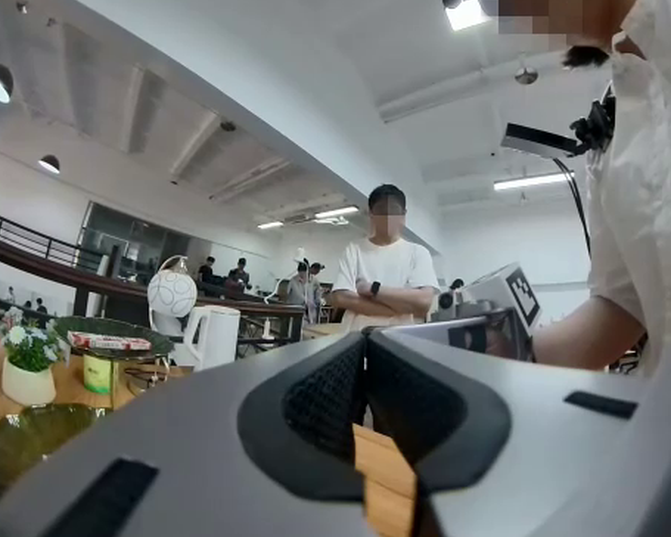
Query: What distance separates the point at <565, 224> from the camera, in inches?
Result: Roughly 107.6 inches
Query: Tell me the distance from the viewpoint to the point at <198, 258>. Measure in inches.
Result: Roughly 204.0 inches
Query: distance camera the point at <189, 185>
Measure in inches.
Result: Roughly 186.8 inches
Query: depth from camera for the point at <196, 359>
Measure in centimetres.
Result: Roughly 72.5 centimetres
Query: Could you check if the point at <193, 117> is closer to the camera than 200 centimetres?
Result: No
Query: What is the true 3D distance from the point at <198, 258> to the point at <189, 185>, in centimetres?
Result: Roughly 181.6 centimetres
